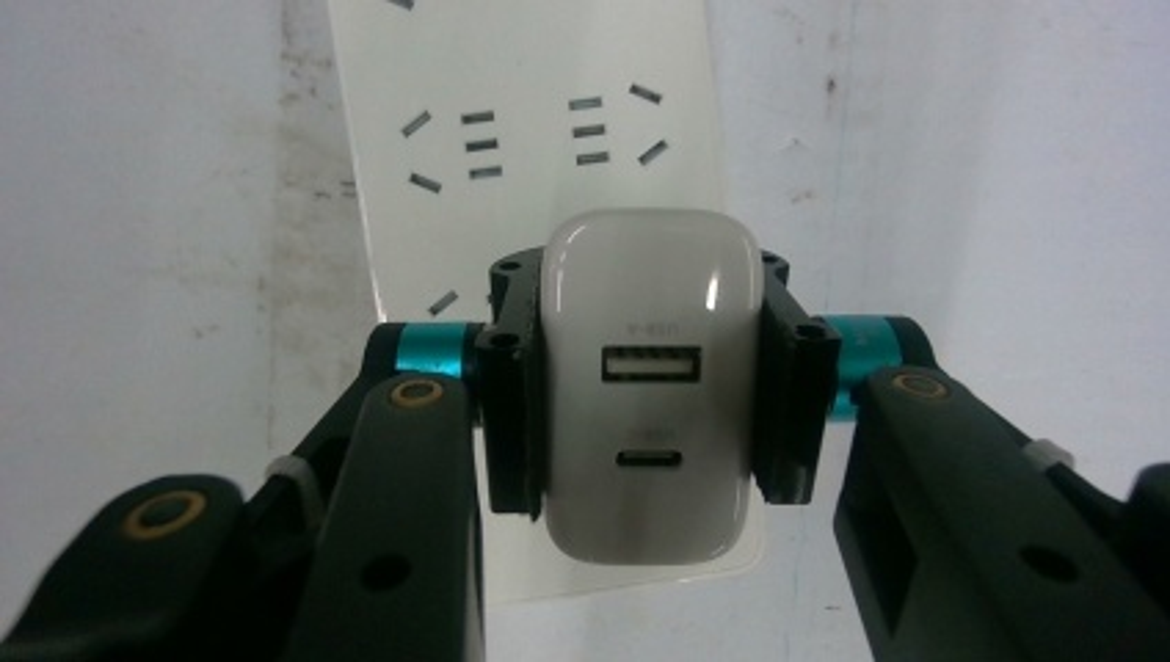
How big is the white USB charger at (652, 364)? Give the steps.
Physical span ≈ 6.0 cm
Opposite edges: (652, 211), (652, 564)
Span in the image = 564 - 211 = 353 px
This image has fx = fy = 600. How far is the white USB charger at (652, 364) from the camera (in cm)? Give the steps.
Depth = focal length · physical span / span in the image = 600 · 6.0 / 353 = 10.2 cm
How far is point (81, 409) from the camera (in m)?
0.171
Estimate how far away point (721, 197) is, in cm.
14.2
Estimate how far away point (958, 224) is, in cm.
17.4
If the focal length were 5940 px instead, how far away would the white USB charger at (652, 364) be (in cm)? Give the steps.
Depth = focal length · physical span / span in the image = 5940 · 6.0 / 353 = 101.0 cm
